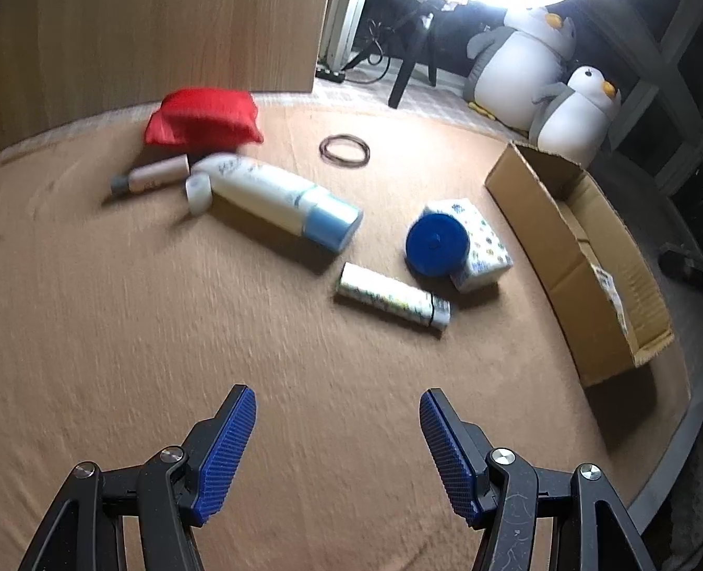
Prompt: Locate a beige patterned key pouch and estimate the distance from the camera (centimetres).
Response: Can't see any beige patterned key pouch

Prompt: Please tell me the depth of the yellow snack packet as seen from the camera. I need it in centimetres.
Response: No yellow snack packet in this image

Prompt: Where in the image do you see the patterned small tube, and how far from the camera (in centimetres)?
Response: (390, 297), 21.4cm

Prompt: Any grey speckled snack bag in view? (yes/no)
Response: No

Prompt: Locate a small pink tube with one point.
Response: (151, 176)

